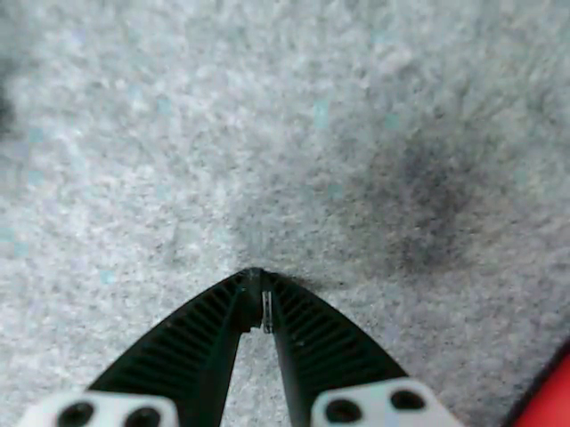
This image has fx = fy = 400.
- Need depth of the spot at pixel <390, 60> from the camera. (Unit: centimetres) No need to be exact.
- About 11 centimetres.
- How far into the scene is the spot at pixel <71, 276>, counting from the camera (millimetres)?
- About 146 millimetres.
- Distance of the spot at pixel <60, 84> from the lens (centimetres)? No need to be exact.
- About 12 centimetres.
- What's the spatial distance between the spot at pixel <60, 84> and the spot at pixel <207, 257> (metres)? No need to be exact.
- About 0.07 metres.
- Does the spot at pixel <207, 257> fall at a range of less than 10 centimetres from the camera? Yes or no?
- No.
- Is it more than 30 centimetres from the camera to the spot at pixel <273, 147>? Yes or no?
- No.
